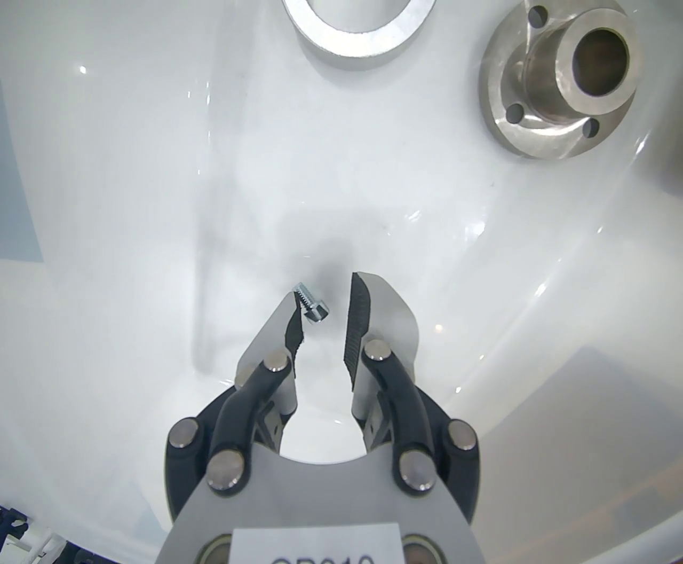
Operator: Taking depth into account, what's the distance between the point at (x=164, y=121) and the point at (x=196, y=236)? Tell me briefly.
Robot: Approximately 55 millimetres.
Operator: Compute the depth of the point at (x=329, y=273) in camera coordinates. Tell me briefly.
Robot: Depth: 143 millimetres.
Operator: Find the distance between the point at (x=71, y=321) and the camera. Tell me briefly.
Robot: I'd say 171 millimetres.
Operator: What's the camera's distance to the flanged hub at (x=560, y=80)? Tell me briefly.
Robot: About 78 millimetres from the camera.
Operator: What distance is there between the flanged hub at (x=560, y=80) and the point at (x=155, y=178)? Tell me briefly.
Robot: About 173 millimetres.
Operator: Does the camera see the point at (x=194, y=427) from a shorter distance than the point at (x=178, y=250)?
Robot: Yes.
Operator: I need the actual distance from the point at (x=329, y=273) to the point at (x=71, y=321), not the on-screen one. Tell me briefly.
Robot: I get 179 millimetres.
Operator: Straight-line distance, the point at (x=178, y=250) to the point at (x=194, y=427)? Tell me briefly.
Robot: Just about 104 millimetres.
